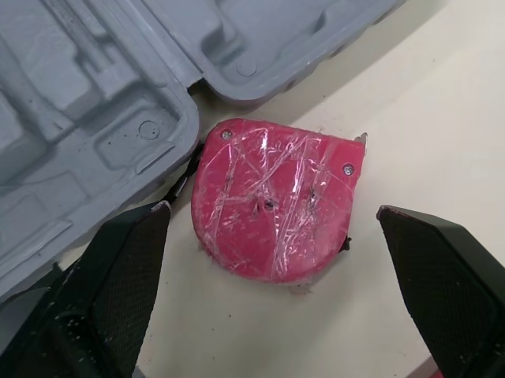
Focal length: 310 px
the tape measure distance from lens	107 mm.
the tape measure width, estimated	57 mm.
